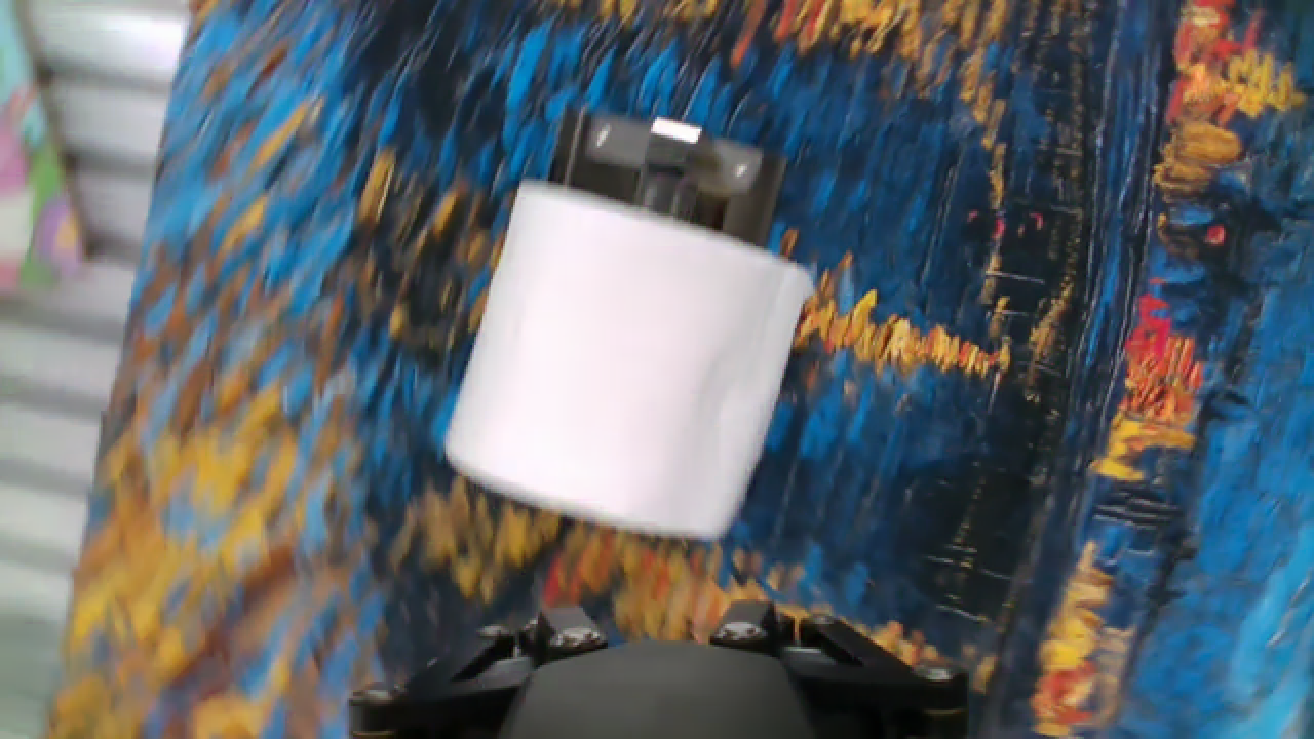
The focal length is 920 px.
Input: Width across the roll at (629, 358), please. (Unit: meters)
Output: 0.113 meters.
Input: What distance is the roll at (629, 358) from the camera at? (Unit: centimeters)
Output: 31.7 centimeters.
